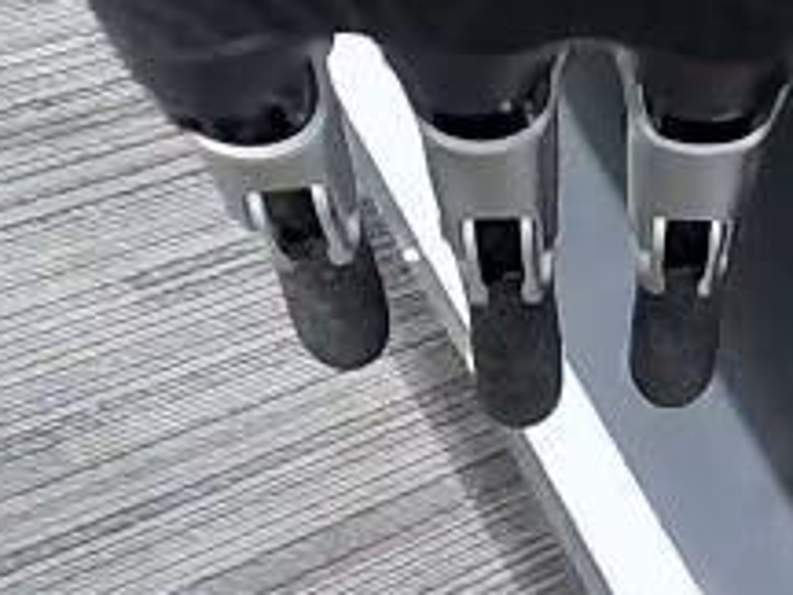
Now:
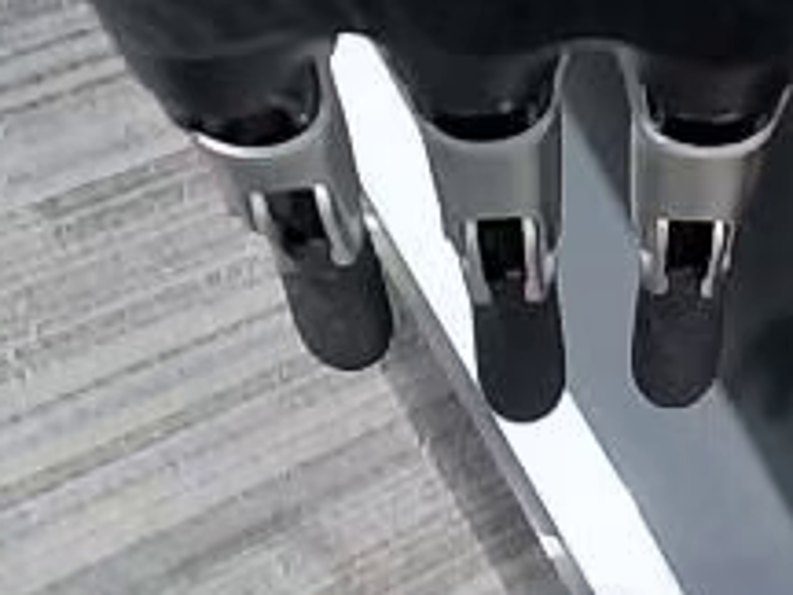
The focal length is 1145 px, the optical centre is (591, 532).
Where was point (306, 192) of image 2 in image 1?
on the gripper
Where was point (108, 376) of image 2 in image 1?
[179, 427]
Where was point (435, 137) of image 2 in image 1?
on the gripper
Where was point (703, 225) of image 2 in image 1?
on the gripper
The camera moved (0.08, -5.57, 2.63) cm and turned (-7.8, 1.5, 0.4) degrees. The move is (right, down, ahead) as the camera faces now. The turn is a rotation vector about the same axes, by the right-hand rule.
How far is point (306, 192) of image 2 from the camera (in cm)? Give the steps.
Same point in image 1: it moves with the camera, so can't triangulate
Depth ≈ 13.9 cm
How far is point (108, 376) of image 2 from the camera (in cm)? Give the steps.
Same point in image 1: (179, 427)
Lens distortion: small
With the camera's turn undone = (179, 427) rotated by (7.8, -1.5, -0.4) degrees = (134, 268)
Parallax in y = 268 - 376 = -108 px
Pixels from centre = 268 - 532 = -264 px
Depth = (focal length · move down - pixels from centre · move ahead) / parallax = (1145 · (-5.57) - (-264) · 2.63) / (-108) = (-6377.65 - (-694.32)) / (-108) = -5683.33 / (-108) = 52.6 cm
